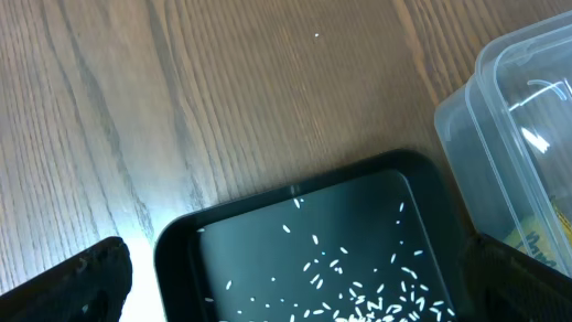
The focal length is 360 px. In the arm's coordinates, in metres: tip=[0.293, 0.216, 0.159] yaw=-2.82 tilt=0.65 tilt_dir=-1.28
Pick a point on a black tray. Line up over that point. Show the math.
Black tray: at (228, 244)
Spot straight below the gripper: (286, 221)
Gap right in the picture ≈ -0.041 m
Gap up in the picture ≈ -0.017 m
Picture right, in the arm's axes = (cos(yaw), sin(yaw)) = (cos(-2.82), sin(-2.82)) = (-0.949, -0.316)
Picture up, in the arm's axes = (-sin(yaw), cos(yaw)) = (0.316, -0.949)
Move = gap right * picture right + gap up * picture up = -0.041 * (-0.949, -0.316) + (-0.017) * (0.316, -0.949) = (0.034, 0.029) m
Goal = tip + move = (0.293, 0.216) + (0.034, 0.029) = (0.327, 0.245) m
Distance to move = sqrt(0.034^2 + 0.029^2) = 0.045 m
Lined up to begin with (within 0.02 m)? 0.045 >= 0.02, so no
